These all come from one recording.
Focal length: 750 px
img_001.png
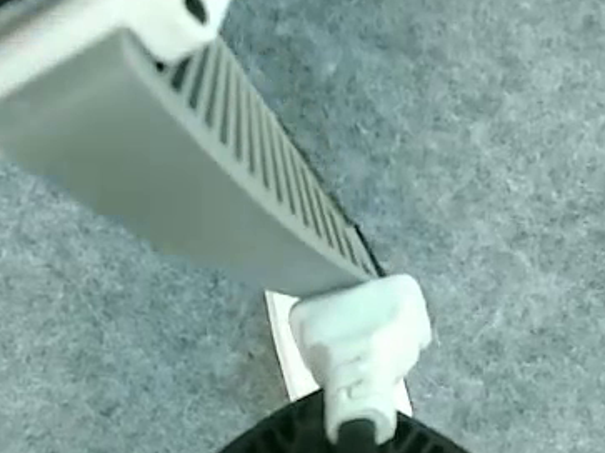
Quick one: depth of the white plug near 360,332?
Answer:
12.3 centimeters.
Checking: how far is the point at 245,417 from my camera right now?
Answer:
20.9 centimeters.
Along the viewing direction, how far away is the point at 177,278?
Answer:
21.3 centimeters.
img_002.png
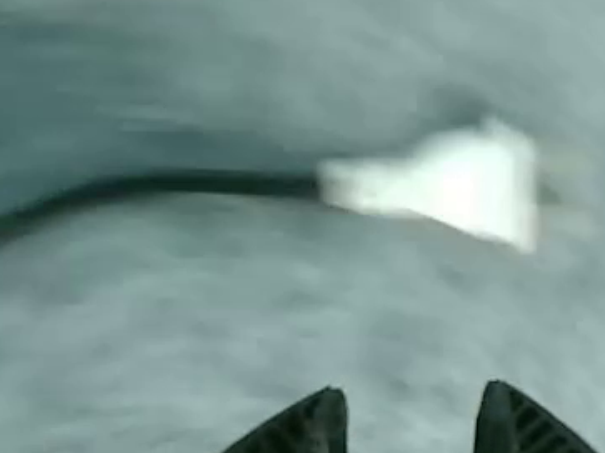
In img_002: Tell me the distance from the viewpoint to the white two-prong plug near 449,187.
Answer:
15.9 centimeters.
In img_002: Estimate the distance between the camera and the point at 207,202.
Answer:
16.2 centimeters.
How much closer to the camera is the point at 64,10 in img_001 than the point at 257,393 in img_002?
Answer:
8.2 centimeters.
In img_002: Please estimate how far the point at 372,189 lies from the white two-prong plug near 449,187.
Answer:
1.7 centimeters.
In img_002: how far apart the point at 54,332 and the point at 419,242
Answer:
7.9 centimeters.
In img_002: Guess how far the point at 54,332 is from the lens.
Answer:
16.7 centimeters.
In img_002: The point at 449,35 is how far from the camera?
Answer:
15.6 centimeters.
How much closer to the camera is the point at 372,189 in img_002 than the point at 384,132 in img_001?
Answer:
5.1 centimeters.
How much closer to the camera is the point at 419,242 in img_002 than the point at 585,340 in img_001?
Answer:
4.1 centimeters.
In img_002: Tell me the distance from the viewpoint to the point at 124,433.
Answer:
17.0 centimeters.
